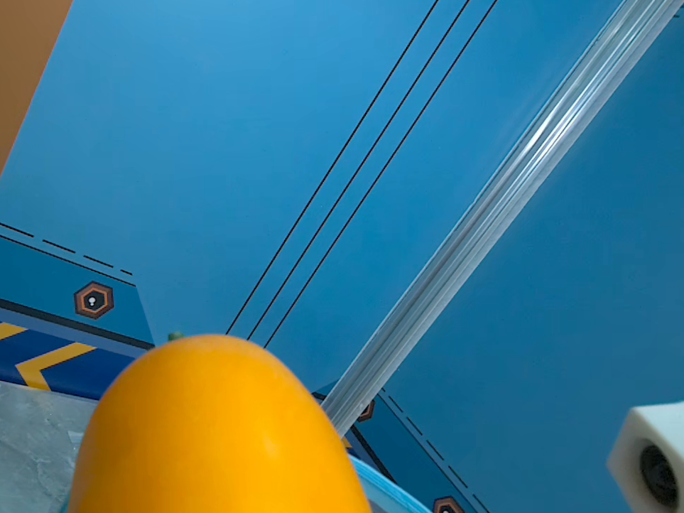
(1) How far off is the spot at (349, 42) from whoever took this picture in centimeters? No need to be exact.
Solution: 54 cm.
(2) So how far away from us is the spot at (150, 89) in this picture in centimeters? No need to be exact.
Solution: 44 cm.
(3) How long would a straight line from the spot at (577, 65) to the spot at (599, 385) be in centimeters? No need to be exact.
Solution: 39 cm.
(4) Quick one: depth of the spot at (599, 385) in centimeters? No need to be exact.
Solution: 63 cm.
